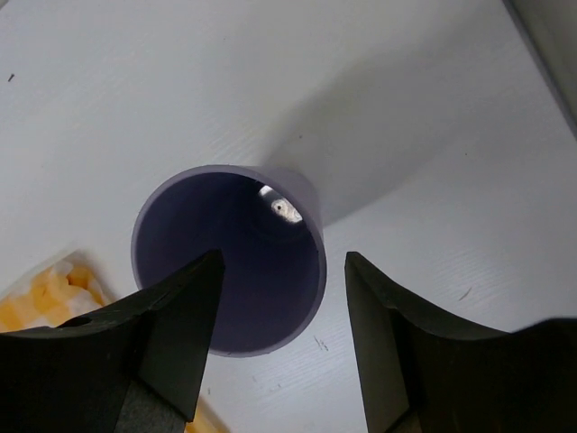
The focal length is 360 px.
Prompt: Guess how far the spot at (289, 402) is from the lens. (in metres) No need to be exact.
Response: 0.31

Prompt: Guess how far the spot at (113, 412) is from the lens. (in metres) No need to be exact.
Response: 0.07

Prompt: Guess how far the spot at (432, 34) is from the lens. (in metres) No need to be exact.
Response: 0.23

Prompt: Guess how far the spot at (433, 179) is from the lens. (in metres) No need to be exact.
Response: 0.25

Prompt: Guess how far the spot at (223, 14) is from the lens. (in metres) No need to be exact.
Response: 0.25

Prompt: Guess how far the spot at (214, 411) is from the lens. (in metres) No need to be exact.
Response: 0.33

